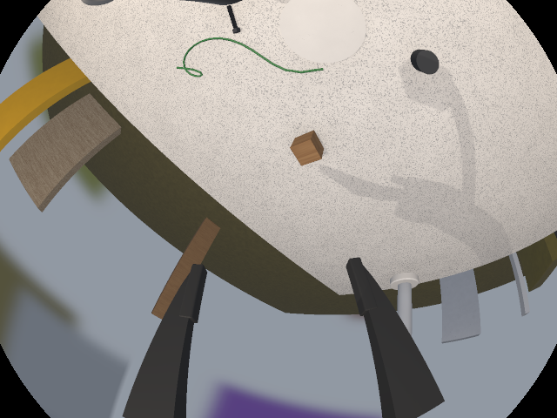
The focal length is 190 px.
The range from the camera to the block at (307,148) is 23 centimeters.
From the viewpoint of this photo, the cap at (425,61) is 11 centimeters away.
The camera sees the bolt at (233,20) at a depth of 15 centimeters.
The camera's distance to the spot at pixel (209,169) comes out to 36 centimeters.
The depth of the spot at pixel (474,259) is 30 centimeters.
In this image, the depth of the spot at pixel (387,165) is roughly 24 centimeters.
The camera is separated from the spot at pixel (385,176) by 26 centimeters.
The camera depth at the spot at pixel (359,246) is 40 centimeters.
